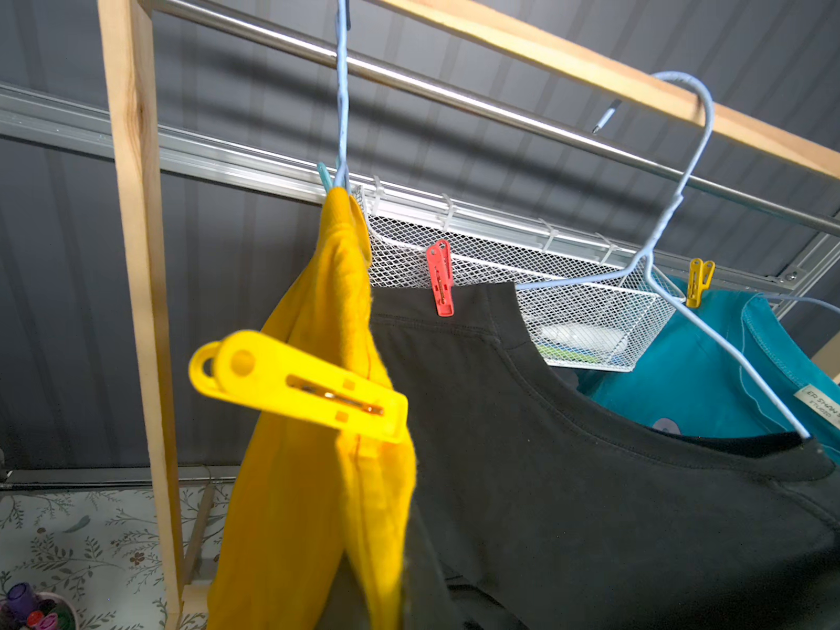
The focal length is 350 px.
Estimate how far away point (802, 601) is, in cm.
22.7
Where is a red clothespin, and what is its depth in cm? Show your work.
Position in the image: (441, 278)
Edges: (436, 241), (445, 316)
Apparent size = √((445 - 436)² + (316 - 241)²) = 76 px
True size ≈ 5.5 cm
Depth = focal length × true size / apparent size = 350 × 5.5 / 76 = 25.3 cm
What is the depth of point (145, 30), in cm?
15.3
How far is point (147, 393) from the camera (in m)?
0.209
